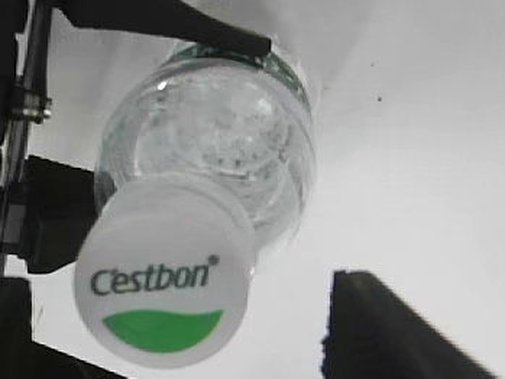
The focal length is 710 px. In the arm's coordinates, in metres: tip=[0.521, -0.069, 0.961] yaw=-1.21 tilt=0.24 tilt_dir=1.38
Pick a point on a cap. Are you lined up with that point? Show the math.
Cap: at (162, 292)
Going straight down, the gripper lands at: (182, 325)
Error right in the image ≈ -0.004 m
Error up in the image ≈ 0.007 m
Image right, in the arm's axes = (cos(yaw), sin(yaw)) = (cos(-1.21), sin(-1.21)) = (0.353, -0.936)
Image up, in the arm's axes = (-sin(yaw), cos(yaw)) = (0.936, 0.353)
Move = error right × image right + error up × image up = -0.004 × (0.353, -0.936) + 0.007 × (0.936, 0.353) = (0.005, 0.006) m
New position = tip + move = (0.521, -0.069) + (0.005, 0.006) = (0.526, -0.063) m
Distance to move = √(0.005² + 0.006²) = 0.008 m
Lined up (within 0.02 m)? 0.008 < 0.02, so yes
